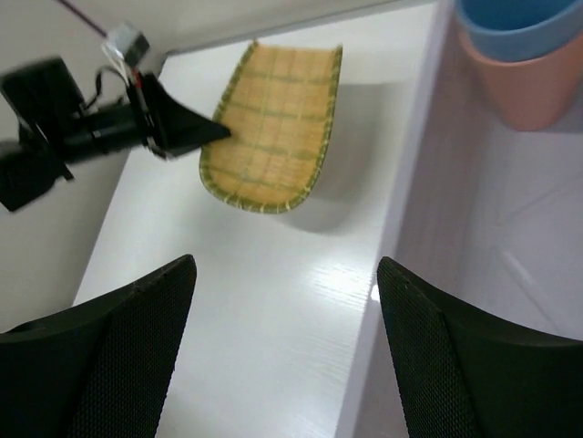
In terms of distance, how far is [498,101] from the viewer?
322mm

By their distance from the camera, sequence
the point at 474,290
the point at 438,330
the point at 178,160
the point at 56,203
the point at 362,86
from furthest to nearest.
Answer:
the point at 56,203 → the point at 178,160 → the point at 362,86 → the point at 474,290 → the point at 438,330

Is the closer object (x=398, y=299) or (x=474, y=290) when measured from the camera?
(x=398, y=299)

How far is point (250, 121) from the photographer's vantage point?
1.522 ft

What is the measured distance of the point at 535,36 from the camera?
228mm

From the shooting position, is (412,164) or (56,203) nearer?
(412,164)

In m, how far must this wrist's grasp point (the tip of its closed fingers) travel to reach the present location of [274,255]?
0.344

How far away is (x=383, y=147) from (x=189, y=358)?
40.4cm

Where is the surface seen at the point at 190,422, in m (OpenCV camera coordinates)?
(-0.150, 0.285, 0.489)

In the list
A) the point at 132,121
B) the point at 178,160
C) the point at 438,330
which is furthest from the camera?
the point at 178,160

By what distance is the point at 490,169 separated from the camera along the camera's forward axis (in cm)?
36.2

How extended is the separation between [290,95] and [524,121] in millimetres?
263

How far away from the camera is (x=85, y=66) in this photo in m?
0.766

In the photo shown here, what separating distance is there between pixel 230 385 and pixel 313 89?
15.57 inches

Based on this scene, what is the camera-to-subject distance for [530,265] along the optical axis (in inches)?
12.61

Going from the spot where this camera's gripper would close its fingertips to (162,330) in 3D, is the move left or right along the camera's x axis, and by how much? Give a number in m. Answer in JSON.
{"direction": "left", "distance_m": 0.038}

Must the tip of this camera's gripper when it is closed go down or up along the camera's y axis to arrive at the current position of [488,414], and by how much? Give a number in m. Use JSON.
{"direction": "down", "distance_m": 0.017}

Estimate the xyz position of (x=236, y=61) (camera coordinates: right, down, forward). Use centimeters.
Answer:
(-11.9, -29.2, 67.4)

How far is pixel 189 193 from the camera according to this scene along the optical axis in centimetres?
63.7

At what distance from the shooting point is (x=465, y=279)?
1.137ft

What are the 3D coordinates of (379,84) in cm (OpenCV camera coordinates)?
(10.6, -17.5, 47.4)

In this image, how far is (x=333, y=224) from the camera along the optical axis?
0.452 m

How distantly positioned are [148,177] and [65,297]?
0.352m

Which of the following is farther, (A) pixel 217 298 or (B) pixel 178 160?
(B) pixel 178 160

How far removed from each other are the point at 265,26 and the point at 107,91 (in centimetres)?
41.3

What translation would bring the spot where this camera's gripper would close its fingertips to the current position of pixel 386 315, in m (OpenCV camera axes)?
(0.038, 0.018, -0.016)

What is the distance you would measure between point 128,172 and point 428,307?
2.672ft
